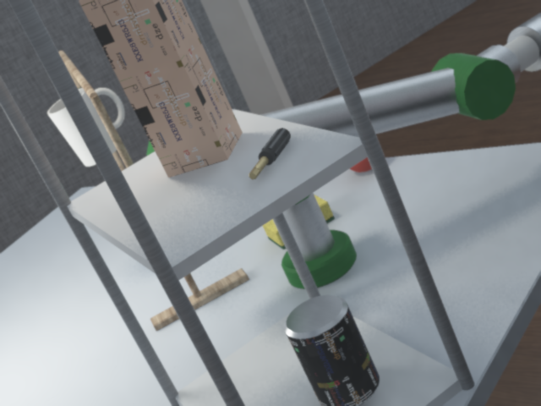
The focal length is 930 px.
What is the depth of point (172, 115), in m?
0.975
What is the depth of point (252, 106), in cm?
409.3
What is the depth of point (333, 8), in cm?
435.9
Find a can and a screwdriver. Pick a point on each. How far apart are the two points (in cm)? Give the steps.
Can: pixel (332, 351), depth ~ 98.4 cm
Screwdriver: pixel (270, 150), depth ~ 92.0 cm
Offset in the image plane ~ 21.9 cm
Depth offset = 98.4 - 92.0 = 6.4 cm
Total distance = sqrt(offset in the image plane**2 + depth offset**2) = sqrt(21.9**2 + 6.4**2) = 22.8 cm
